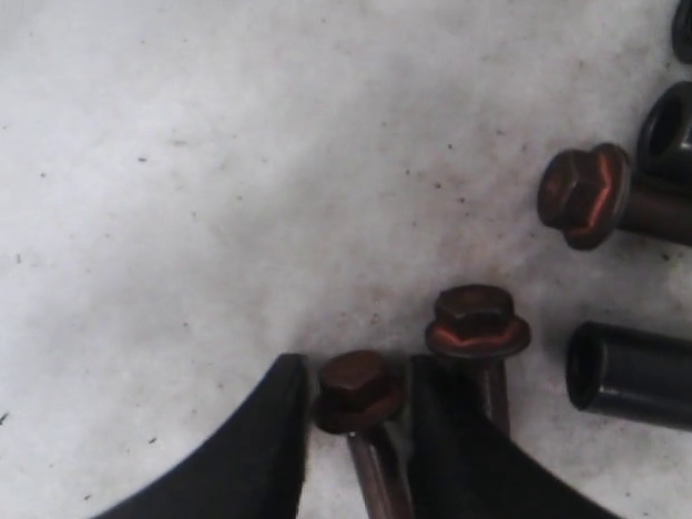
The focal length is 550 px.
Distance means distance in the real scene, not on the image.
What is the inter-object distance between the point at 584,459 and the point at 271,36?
0.373 ft

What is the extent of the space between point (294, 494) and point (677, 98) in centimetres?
9.9

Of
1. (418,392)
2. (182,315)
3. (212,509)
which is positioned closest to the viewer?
(212,509)

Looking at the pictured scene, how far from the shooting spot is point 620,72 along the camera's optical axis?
105 mm

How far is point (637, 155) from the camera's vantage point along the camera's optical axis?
0.107m

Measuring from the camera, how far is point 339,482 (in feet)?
0.430

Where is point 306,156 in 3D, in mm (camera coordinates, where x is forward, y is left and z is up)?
(113, 8, 21)

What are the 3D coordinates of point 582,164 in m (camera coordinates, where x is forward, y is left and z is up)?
(0.098, -0.042, 0.017)

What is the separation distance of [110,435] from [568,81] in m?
0.127

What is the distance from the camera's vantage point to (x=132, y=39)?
110mm

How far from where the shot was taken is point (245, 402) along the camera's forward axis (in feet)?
0.306

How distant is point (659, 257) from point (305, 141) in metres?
0.076

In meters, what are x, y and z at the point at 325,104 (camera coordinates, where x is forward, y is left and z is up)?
(0.110, 0.004, 0.032)

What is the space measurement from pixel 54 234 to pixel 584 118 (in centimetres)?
11.4

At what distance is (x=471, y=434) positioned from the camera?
0.084m

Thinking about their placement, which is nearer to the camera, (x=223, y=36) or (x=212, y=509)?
(x=212, y=509)

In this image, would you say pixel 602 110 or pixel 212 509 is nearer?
pixel 212 509

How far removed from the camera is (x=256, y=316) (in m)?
0.122

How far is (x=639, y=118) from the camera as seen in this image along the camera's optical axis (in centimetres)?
10.7

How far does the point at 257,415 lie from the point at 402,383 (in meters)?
0.041

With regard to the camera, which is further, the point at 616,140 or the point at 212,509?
the point at 616,140

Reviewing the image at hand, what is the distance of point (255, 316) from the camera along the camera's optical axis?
4.82 inches

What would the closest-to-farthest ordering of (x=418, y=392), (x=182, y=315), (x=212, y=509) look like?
(x=212, y=509)
(x=418, y=392)
(x=182, y=315)
